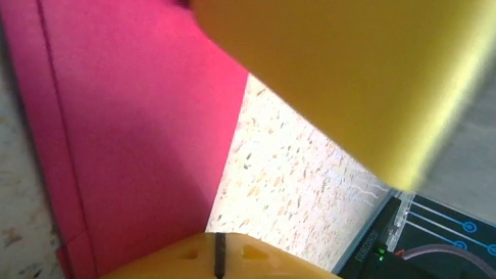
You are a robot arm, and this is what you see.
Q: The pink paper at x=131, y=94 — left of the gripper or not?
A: yes
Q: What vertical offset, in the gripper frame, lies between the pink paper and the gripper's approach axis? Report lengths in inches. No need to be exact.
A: 2 in up
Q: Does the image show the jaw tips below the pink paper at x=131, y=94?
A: yes
